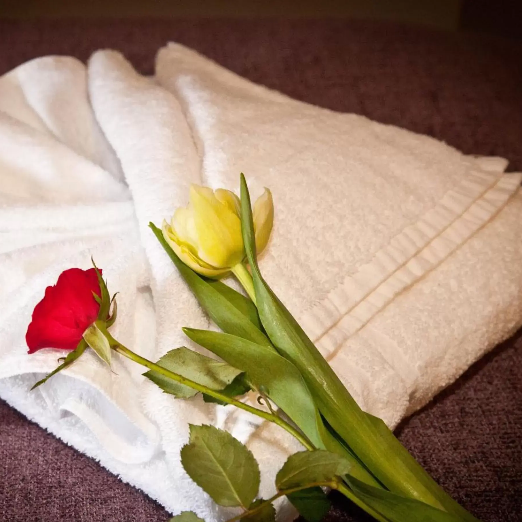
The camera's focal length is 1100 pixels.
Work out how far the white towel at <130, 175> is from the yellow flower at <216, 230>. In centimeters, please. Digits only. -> 13.3
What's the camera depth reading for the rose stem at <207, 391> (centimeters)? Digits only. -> 56.1
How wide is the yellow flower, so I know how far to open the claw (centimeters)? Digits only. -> 5.9
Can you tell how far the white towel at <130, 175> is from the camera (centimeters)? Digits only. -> 70.1
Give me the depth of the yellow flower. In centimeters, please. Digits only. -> 58.5
